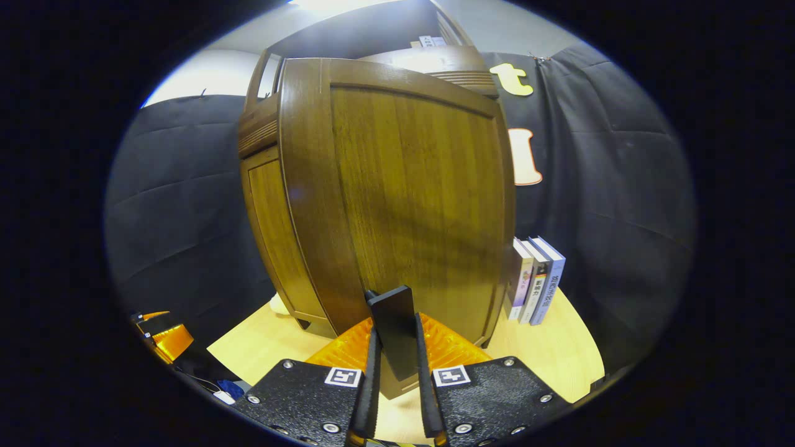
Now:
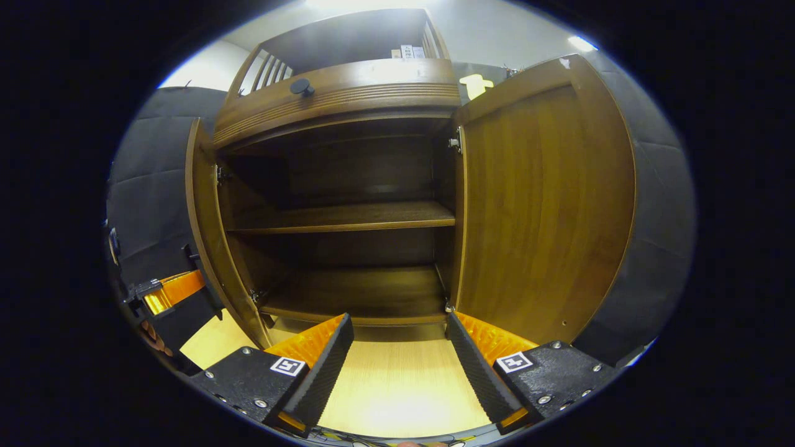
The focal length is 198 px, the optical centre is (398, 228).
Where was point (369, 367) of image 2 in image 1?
hidden
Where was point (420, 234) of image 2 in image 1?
hidden
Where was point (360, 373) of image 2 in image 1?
hidden
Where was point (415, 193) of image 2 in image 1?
hidden
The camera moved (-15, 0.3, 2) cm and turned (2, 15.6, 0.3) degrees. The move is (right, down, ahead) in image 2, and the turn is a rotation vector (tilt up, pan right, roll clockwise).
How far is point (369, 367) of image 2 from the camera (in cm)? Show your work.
Match in image 1: hidden, so can't triangulate
Estimated depth ≈ 35.8 cm
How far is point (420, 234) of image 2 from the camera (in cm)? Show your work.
Match in image 1: hidden, so can't triangulate
Estimated depth ≈ 70.2 cm
